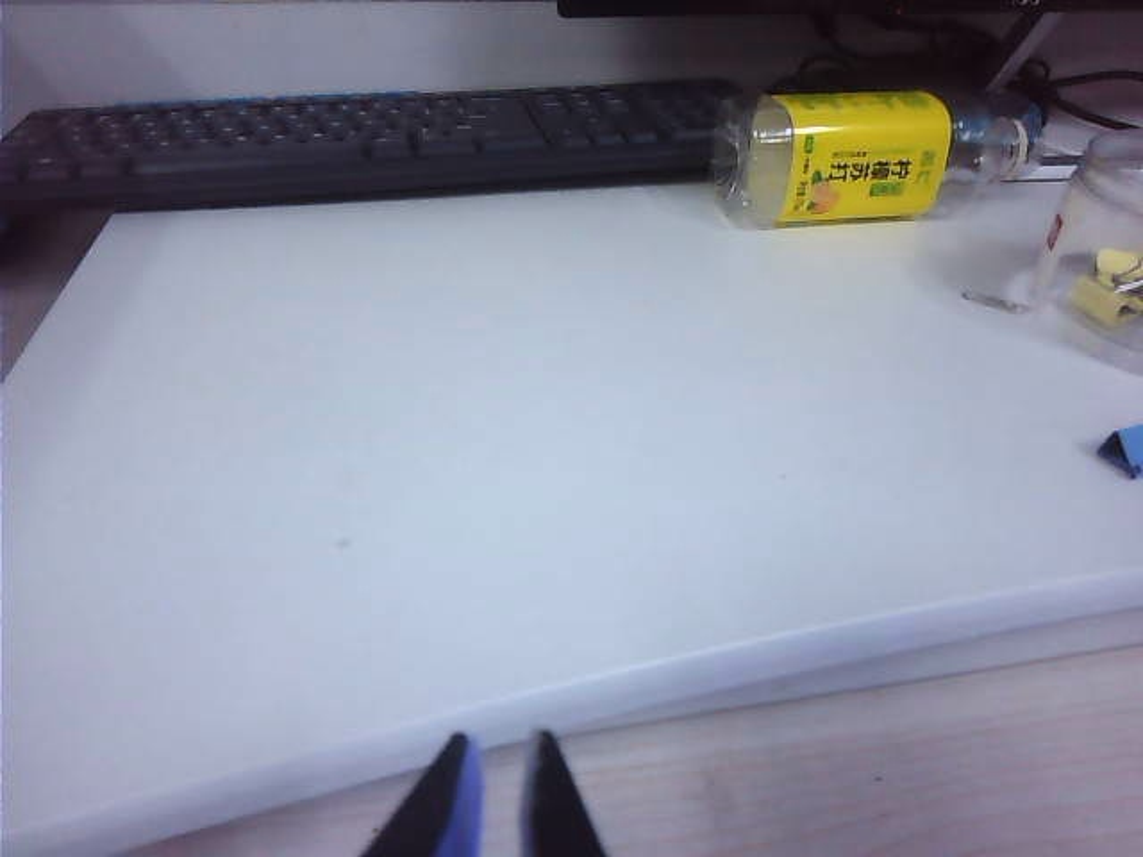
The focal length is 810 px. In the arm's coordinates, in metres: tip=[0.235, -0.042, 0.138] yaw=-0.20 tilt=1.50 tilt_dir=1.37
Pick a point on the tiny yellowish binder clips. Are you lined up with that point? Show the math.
Tiny yellowish binder clips: at (1111, 284)
Going straight down, the gripper lands: below the image
Gap right in the image ≈ 0.222 m
Gap up in the image ≈ 0.254 m
Image right, in the arm's axes = (cos(yaw), sin(yaw)) = (cos(-0.20), sin(-0.20)) = (0.980, -0.199)
Image up, in the arm's axes = (-sin(yaw), cos(yaw)) = (0.199, 0.980)
Move = gap right * image right + gap up * image up = 0.222 * (0.980, -0.199) + 0.254 * (0.199, 0.980) = (0.268, 0.205) m
Target = tip + move = (0.235, -0.042) + (0.268, 0.205) = (0.503, 0.163) m
Distance to move = sqrt(0.268^2 + 0.205^2) = 0.337 m
Lined up (within 0.02 m)? 0.337 >= 0.02, so no
